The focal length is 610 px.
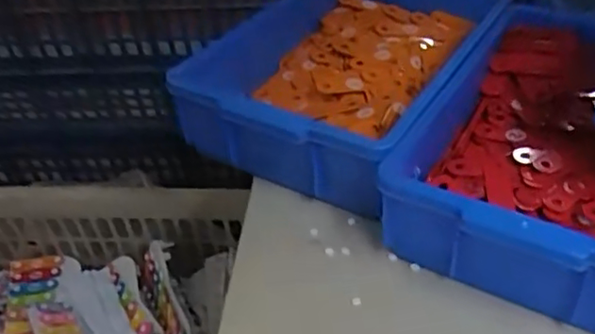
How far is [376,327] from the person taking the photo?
49.1cm

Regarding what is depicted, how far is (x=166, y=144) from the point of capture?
4.019 ft

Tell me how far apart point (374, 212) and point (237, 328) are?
171mm

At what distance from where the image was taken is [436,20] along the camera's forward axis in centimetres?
77.0

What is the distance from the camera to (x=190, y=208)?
1057 millimetres

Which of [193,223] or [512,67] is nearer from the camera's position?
[512,67]

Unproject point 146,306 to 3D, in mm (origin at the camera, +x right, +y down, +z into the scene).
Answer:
(-257, 238, 1075)

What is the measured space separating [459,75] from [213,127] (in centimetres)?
24.4

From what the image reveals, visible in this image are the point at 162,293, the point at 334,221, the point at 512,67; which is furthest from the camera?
the point at 162,293

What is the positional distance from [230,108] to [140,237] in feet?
2.108

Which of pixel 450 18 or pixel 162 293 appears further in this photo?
pixel 162 293

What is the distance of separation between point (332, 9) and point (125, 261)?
0.607m

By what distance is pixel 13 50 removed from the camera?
3.636 feet

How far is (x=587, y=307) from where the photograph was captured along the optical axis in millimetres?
432

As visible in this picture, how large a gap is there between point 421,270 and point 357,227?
0.074 metres

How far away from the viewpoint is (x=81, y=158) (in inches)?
49.51

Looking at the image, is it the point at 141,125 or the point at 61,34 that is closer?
the point at 61,34

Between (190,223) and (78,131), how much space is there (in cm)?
32.5

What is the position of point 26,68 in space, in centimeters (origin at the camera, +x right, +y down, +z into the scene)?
(-48.2, -17.7, 113.1)

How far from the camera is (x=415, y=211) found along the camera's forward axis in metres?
0.456

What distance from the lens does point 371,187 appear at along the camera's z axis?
1.768ft

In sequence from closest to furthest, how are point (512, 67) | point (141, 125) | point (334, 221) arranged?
point (334, 221) < point (512, 67) < point (141, 125)

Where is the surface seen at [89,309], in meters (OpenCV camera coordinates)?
(-0.342, 0.236, 1.043)
